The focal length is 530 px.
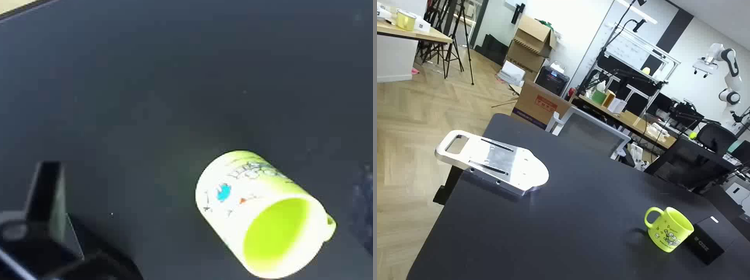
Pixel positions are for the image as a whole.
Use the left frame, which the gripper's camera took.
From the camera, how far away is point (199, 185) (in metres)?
0.55

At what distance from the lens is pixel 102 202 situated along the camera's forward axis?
20.38 inches

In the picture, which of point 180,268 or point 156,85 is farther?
point 180,268

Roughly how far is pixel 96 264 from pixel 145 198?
17.31 inches

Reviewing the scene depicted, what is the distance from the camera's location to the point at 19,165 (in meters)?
0.47

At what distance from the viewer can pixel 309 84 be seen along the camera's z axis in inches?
22.05

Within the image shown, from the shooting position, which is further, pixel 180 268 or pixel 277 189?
pixel 180 268

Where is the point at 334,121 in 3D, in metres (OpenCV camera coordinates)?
(0.153, -0.020, 0.592)

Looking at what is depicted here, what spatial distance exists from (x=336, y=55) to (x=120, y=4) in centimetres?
23.4

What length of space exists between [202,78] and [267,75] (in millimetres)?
68

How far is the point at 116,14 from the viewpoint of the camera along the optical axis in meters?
0.45

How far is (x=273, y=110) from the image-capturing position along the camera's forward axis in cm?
55.5

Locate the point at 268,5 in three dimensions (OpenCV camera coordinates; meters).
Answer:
(0.074, -0.125, 0.507)

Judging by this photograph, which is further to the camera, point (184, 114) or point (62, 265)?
point (184, 114)

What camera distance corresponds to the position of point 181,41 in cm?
48.5

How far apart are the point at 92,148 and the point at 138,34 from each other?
0.375ft

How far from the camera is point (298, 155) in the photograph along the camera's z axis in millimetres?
591
